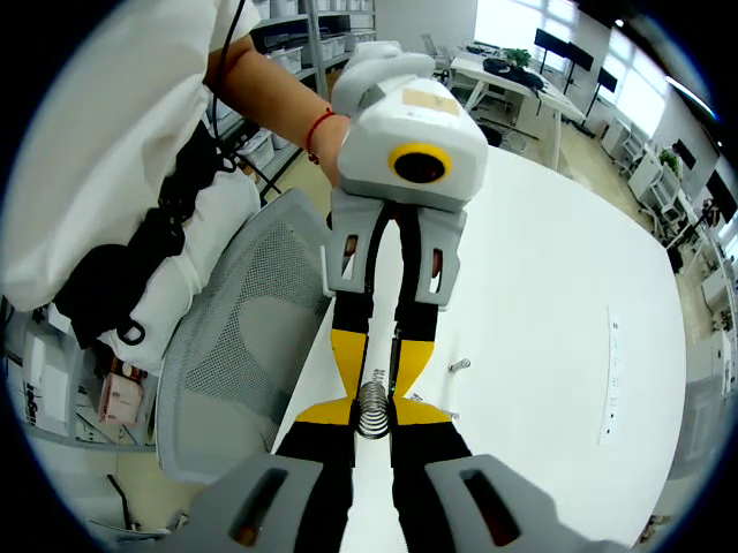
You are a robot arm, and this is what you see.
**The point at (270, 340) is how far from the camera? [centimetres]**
Close to 34 centimetres.

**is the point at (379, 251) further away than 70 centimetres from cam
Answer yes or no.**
No

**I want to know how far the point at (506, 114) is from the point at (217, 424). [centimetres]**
~358 centimetres

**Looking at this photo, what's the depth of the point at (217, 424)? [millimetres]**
The camera is 240 millimetres from the point at (217, 424).

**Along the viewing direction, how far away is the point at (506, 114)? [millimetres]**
Roughly 2163 millimetres.

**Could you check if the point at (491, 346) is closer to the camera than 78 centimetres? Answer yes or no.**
Yes

